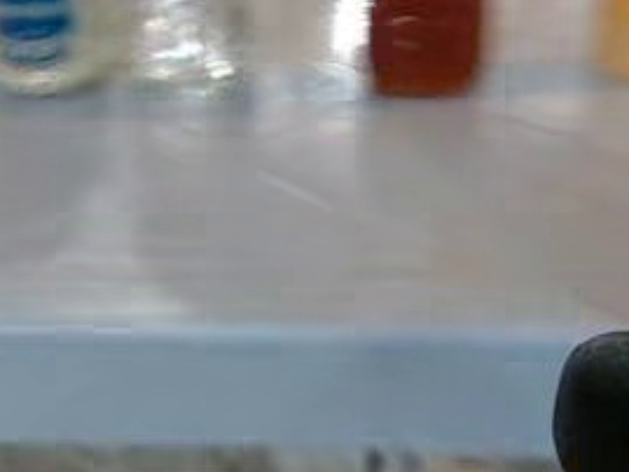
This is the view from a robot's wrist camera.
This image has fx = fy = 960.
the point at (71,71) z distance from camera	437 mm.
camera-to-point at (204,314) distance	258 mm.
the point at (611,342) or the point at (237,185) nearer camera	The point at (611,342).
farther item, the point at (104,260) vs the point at (50,50)	The point at (50,50).
the point at (298,316) observed depth	257 mm.
spatial distance the point at (204,314) to the point at (71,71)	219 mm.
